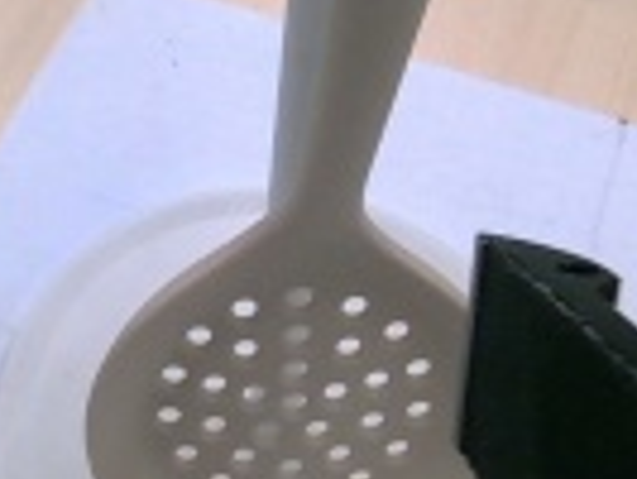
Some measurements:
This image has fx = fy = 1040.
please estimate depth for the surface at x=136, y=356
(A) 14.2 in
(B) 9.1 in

B

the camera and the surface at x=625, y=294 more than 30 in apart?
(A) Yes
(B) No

B

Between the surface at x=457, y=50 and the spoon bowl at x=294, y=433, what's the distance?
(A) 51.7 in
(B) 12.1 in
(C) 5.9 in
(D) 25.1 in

B

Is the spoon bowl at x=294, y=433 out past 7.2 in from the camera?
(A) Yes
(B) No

A

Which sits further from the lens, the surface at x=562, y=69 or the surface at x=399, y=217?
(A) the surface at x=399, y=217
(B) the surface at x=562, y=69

B

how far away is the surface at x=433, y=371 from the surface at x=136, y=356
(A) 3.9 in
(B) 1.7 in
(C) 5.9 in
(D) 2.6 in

D

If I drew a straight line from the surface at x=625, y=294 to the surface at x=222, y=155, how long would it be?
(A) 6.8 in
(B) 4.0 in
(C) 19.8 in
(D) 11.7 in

A

